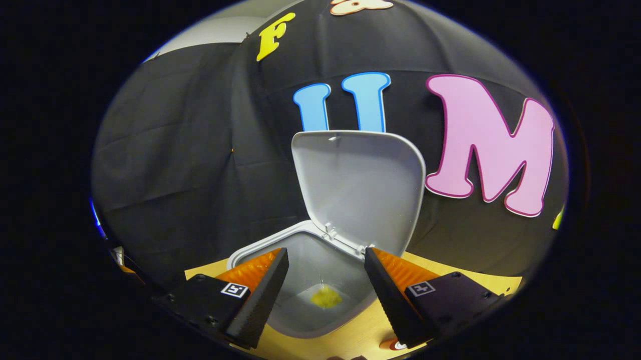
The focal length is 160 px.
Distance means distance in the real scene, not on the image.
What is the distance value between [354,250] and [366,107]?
33.2 cm

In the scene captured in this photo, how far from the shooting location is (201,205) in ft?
1.842

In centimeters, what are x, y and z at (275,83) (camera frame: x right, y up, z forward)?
(-16.4, 40.6, 44.2)

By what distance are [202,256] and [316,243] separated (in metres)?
0.682

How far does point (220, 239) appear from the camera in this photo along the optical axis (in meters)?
0.627

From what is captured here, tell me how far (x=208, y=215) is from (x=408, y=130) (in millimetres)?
817

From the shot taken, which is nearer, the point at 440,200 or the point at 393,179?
the point at 393,179

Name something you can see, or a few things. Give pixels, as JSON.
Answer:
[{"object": "crumpled paper", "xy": [326, 297]}]

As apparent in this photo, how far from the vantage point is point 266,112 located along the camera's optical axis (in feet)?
1.753

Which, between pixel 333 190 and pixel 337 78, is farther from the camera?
pixel 337 78

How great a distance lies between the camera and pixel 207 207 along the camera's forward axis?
1.920 feet

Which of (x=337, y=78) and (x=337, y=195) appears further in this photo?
(x=337, y=78)

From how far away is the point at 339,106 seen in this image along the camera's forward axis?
0.359m

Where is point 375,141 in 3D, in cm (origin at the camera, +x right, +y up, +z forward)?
(4.9, 4.5, 13.6)

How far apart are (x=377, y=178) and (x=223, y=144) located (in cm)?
72.2

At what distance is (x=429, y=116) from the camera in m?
0.234

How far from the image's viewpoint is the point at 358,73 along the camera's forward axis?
278 mm

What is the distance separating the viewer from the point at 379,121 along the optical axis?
12.26 inches
